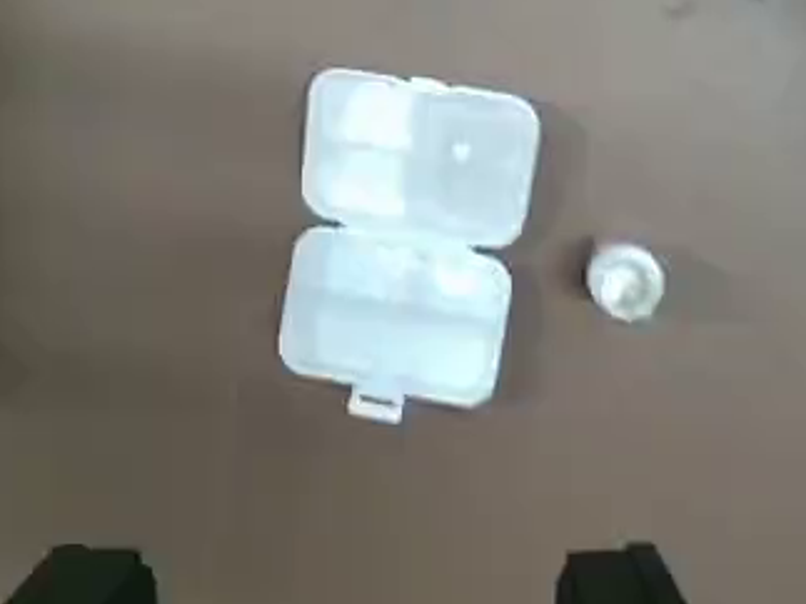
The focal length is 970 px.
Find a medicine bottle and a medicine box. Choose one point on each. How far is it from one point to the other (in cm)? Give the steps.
Medicine bottle: pixel (622, 280), depth ≈ 43.4 cm
Medicine box: pixel (407, 238), depth ≈ 47.5 cm
Offset in the image plane ≈ 9.9 cm
Depth offset = 47.5 - 43.4 = 4.1 cm
Total distance = sqrt(offset in the image plane^2 + depth offset^2) = sqrt(9.9^2 + 4.1^2) = 10.7 cm
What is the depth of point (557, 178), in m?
0.47
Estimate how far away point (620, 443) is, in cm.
49.9
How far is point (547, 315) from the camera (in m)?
0.49
